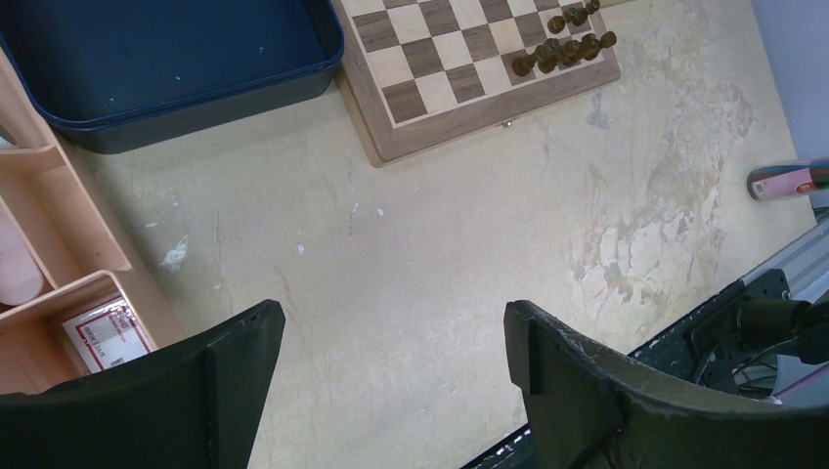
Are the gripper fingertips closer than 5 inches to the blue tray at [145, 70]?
Nope.

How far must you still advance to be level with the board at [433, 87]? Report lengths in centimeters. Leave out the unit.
24.7

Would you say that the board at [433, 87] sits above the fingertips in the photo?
Yep.

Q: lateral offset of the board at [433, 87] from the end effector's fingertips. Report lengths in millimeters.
right by 19

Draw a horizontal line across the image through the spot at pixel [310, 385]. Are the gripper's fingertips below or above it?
Above.

